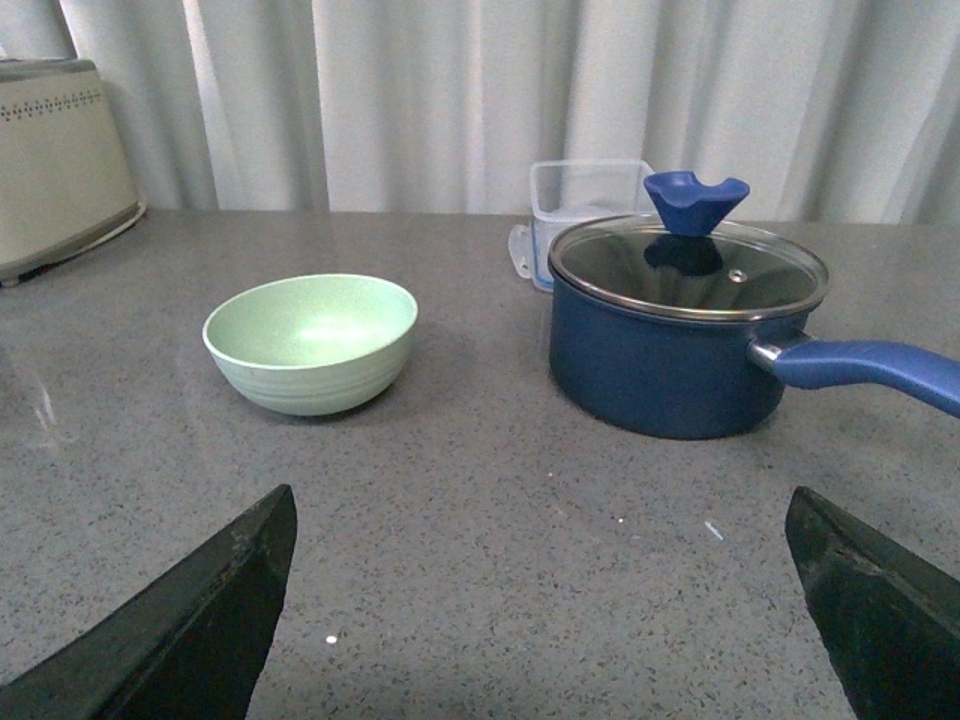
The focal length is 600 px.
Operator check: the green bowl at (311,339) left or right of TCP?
left
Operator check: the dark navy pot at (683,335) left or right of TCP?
right
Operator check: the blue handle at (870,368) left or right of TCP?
right
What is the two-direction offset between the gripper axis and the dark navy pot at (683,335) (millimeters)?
right 101, down 77
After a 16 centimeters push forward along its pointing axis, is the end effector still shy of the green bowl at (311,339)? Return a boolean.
True
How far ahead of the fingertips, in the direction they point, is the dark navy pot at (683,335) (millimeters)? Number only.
212
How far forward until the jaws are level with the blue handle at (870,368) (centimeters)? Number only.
15.8
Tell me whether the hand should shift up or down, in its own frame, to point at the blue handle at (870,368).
down
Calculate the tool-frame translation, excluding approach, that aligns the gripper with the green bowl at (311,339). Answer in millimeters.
left 134, down 133
